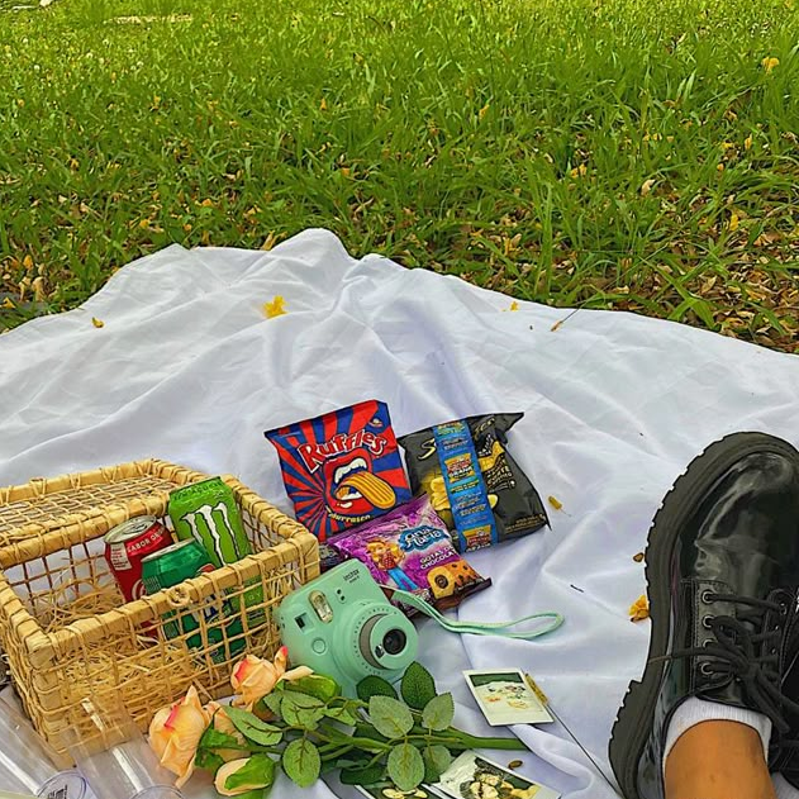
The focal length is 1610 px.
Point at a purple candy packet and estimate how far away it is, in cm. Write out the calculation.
Position in the image: (412, 555)
Opposite edges: (334, 533), (484, 588)
Apparent size = √((484 − 334)² + (588 − 533)²) = 160 px
Actual size ≈ 13.5 cm
Depth = focal length × actual size ÷ apparent size = 1610 × 13.5 ÷ 160 = 135.8 cm
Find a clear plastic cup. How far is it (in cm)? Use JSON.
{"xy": [1, 745], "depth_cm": 122.9}
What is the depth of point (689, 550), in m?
1.174
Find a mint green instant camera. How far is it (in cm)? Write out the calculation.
Position in the image: (346, 628)
Opposite edges: (283, 599), (413, 659)
Apparent size = √((413 − 283)² + (659 − 599)²) = 143 px
Actual size ≈ 10.9 cm
Depth = focal length × actual size ÷ apparent size = 1610 × 10.9 ÷ 143 = 122.7 cm
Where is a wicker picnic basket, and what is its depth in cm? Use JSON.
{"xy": [90, 608], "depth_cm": 132.8}
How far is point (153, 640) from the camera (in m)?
1.223
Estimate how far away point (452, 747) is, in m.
1.187
